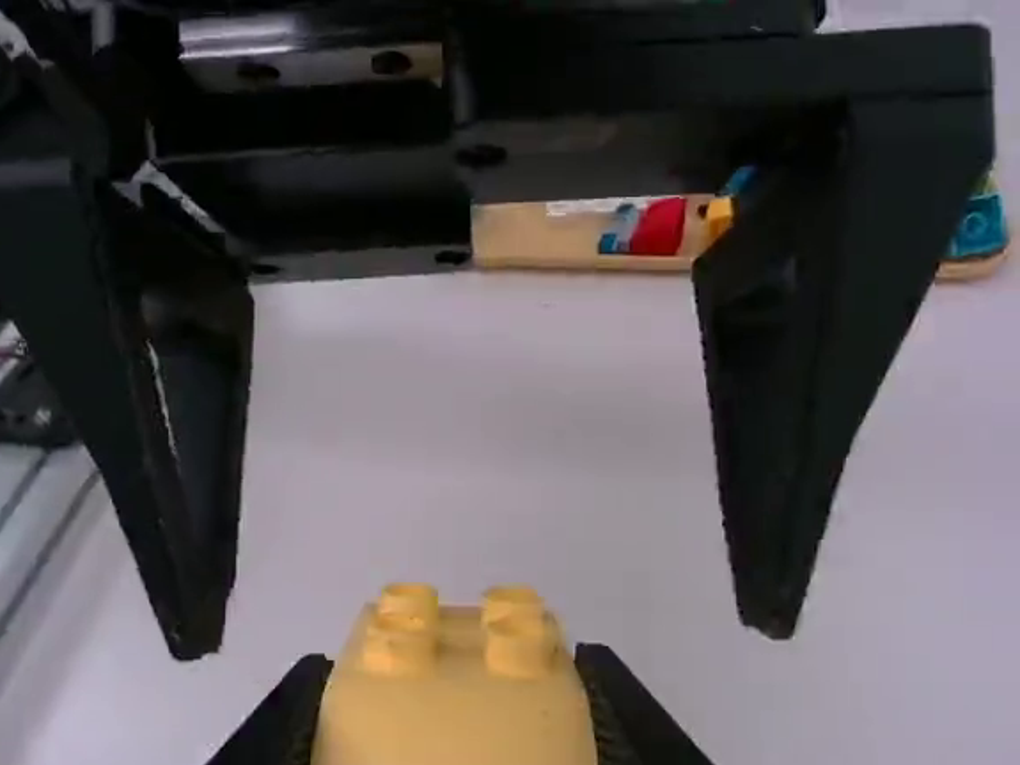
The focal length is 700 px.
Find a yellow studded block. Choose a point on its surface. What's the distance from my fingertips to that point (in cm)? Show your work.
Where the fingertips would meet: pixel (459, 689), depth ≈ 9.5 cm
Yellow studded block: pixel (455, 741), depth ≈ 7.4 cm
Ahead = object depth - fingertip depth = 7.4 - 9.5 = -2.1 cm
Right of the fingertips ≈ -0.1 cm
Down from the fingertips ≈ -0.2 cm
Distance = sqrt(ahead^2 + right^2 + down^2) = sqrt((-2.1)^2 + (-0.1)^2 + (-0.2)^2) = 2.1 cm
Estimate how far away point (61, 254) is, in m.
0.093
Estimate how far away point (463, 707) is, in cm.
7.7
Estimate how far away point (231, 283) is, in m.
0.146
